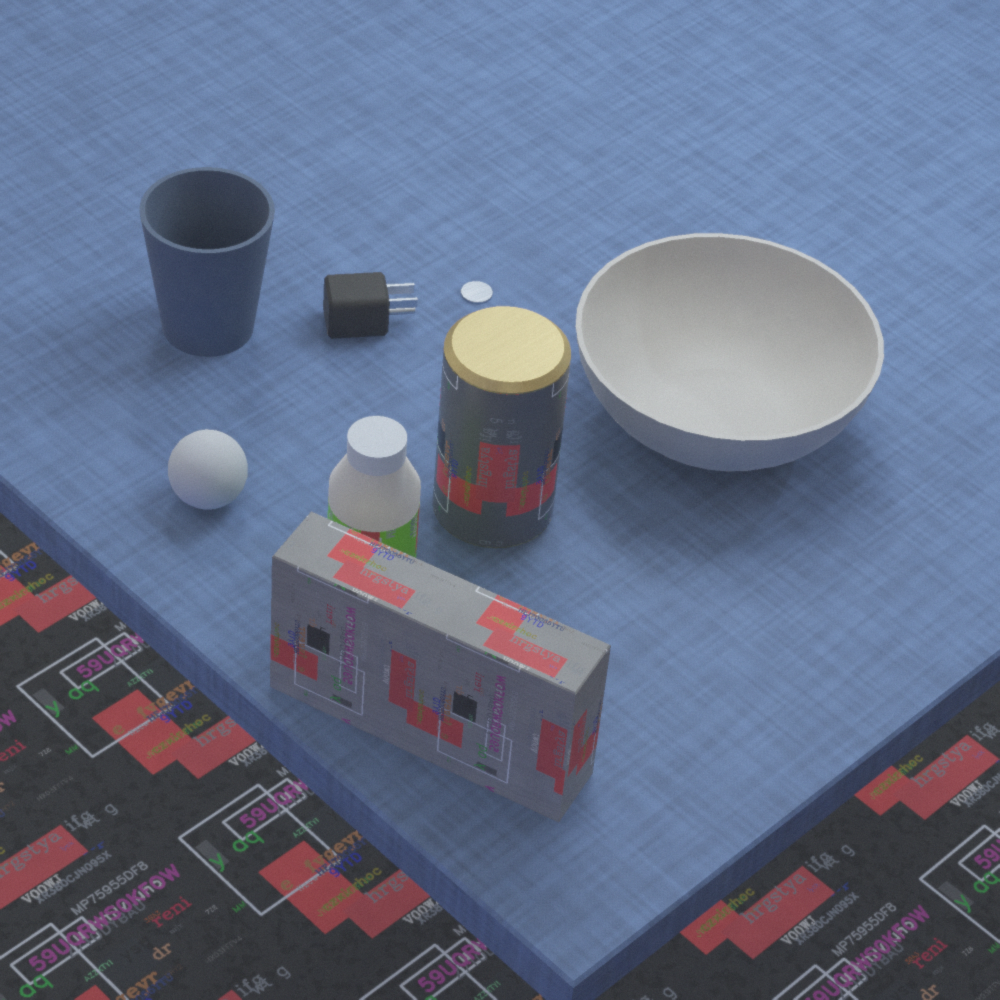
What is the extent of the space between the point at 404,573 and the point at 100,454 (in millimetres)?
258

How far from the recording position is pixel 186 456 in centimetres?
149.8

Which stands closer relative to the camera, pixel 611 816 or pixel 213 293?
pixel 611 816

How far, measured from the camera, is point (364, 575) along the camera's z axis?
136.4 cm

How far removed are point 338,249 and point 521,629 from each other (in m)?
0.413

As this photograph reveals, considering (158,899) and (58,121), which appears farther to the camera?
(158,899)

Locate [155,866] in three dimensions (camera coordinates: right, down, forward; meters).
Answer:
(-0.289, 0.308, 2.368)

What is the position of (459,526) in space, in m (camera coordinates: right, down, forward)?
(-0.022, 0.014, 1.510)

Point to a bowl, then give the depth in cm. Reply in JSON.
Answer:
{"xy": [727, 349], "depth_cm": 163.4}

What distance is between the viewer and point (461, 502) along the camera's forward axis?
149.7 cm

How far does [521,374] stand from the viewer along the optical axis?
1437 mm

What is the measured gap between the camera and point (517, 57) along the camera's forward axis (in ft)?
6.013

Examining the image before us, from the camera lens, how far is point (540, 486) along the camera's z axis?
149.3 cm

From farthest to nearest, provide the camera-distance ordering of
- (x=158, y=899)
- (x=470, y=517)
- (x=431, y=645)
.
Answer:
(x=158, y=899)
(x=470, y=517)
(x=431, y=645)

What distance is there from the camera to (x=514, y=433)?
1.454m

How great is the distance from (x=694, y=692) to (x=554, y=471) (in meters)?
0.142

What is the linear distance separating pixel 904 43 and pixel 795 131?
0.130 metres

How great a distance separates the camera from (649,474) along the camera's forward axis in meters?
1.567

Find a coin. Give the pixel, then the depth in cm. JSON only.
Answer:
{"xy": [476, 292], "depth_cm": 166.3}
